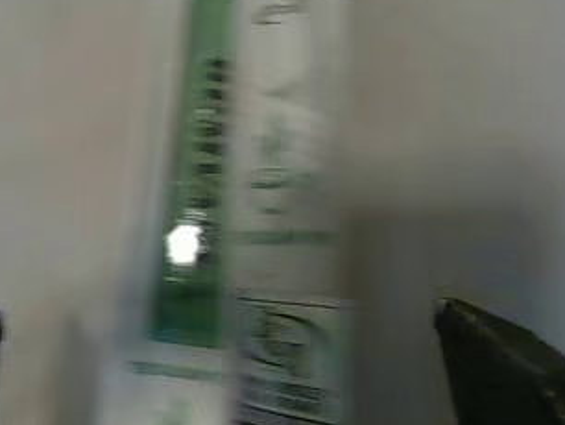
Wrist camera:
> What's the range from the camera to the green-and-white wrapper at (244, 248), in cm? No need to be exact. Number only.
12
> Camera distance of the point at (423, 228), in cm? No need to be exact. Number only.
13
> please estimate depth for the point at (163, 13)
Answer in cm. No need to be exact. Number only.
13
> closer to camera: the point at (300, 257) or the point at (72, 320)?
point at (300, 257)
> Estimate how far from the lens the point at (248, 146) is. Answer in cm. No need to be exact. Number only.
12
